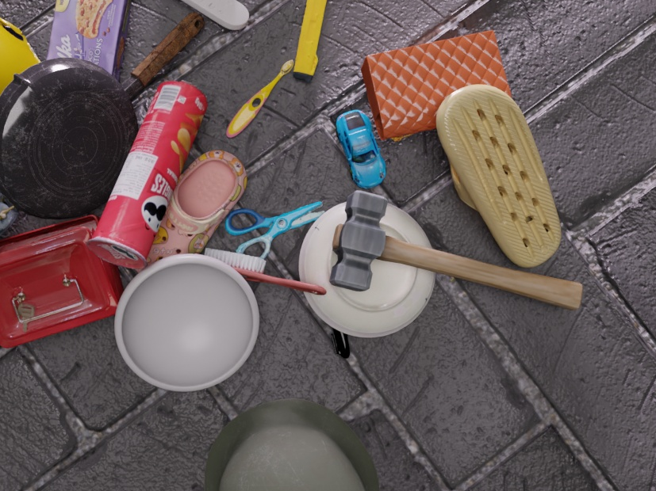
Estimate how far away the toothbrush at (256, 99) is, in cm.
97.2
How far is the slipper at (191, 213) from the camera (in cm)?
92.9
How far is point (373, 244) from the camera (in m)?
0.885
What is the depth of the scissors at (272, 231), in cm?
96.3
